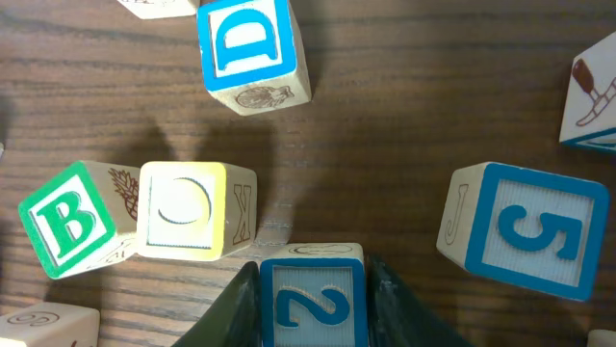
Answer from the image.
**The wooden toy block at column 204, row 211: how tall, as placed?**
In this pose, the height of the wooden toy block at column 204, row 211 is 3.4 cm.

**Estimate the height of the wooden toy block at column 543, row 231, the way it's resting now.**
As it sits, the wooden toy block at column 543, row 231 is 3.3 cm tall.

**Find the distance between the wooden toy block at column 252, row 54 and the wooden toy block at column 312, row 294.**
The actual distance between the wooden toy block at column 252, row 54 and the wooden toy block at column 312, row 294 is close to 7.2 cm.

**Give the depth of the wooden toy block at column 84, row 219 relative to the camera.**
Along the camera's viewing axis, the wooden toy block at column 84, row 219 is 10.2 cm out.

